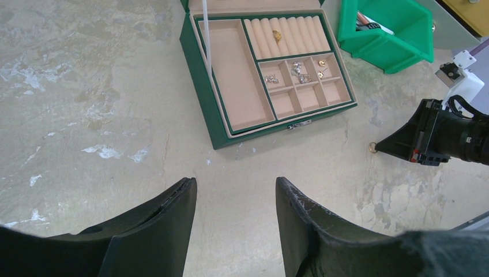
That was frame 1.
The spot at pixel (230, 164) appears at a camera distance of 351 millimetres.
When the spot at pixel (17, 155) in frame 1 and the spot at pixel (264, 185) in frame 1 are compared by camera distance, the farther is the spot at pixel (264, 185) in frame 1.
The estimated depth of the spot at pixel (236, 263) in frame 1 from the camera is 327 millimetres.
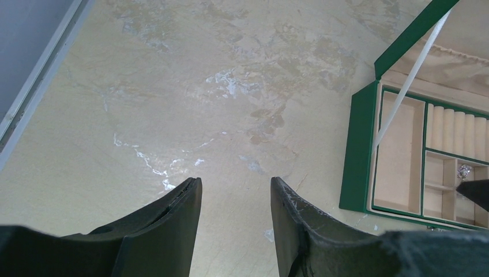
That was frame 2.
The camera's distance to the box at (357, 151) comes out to 328 millimetres.
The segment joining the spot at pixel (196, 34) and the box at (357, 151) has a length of 278 millimetres.
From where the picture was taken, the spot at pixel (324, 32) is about 391 millimetres away.
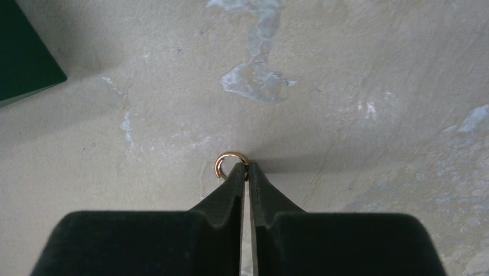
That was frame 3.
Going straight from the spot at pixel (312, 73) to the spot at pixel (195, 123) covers 69 millimetres.
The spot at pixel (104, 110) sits 146 millimetres from the camera.
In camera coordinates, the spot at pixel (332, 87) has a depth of 126 millimetres.
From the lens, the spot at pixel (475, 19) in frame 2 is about 252 millimetres away.
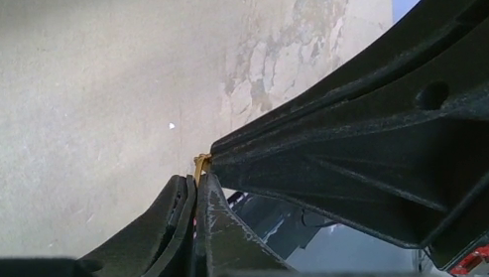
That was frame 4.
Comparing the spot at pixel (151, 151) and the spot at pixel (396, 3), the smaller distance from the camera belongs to the spot at pixel (151, 151).
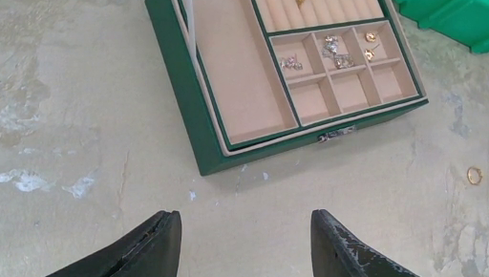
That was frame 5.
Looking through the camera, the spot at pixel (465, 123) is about 494 millimetres away.
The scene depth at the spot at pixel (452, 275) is 426 millimetres.
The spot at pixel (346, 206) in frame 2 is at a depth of 326 millimetres.
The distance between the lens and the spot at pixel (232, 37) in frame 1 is 339 millimetres.
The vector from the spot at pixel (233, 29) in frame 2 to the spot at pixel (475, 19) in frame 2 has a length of 284 millimetres.
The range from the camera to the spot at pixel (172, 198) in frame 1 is 104 millimetres.
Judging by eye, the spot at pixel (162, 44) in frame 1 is 346 millimetres from the camera.
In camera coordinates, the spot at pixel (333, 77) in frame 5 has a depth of 381 millimetres.
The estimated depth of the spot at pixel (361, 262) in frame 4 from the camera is 697 millimetres.
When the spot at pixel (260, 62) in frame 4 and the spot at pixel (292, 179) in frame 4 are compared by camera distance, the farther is the spot at pixel (260, 62) in frame 4.
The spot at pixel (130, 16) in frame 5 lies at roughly 375 millimetres from the camera.
